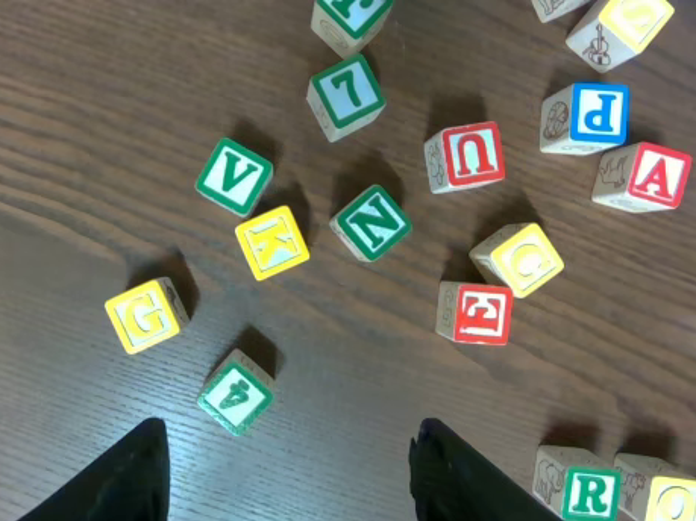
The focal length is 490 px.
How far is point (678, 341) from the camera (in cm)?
29.0
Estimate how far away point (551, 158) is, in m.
0.283
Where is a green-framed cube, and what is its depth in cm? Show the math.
Location: (238, 173)
Opposite edges: (220, 205), (250, 150)
Apparent size = sqrt((250 - 220)^2 + (205 - 150)^2) = 63 px
Real size ≈ 3.2 cm
Depth = focal length * real size / apparent size = 490 * 3.2 / 63 = 24.9 cm
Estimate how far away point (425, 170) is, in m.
0.281
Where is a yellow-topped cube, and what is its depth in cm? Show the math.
Location: (269, 235)
Opposite edges: (244, 255), (300, 231)
Apparent size = sqrt((300 - 244)^2 + (255 - 231)^2) = 61 px
Real size ≈ 3.1 cm
Depth = focal length * real size / apparent size = 490 * 3.1 / 61 = 24.9 cm
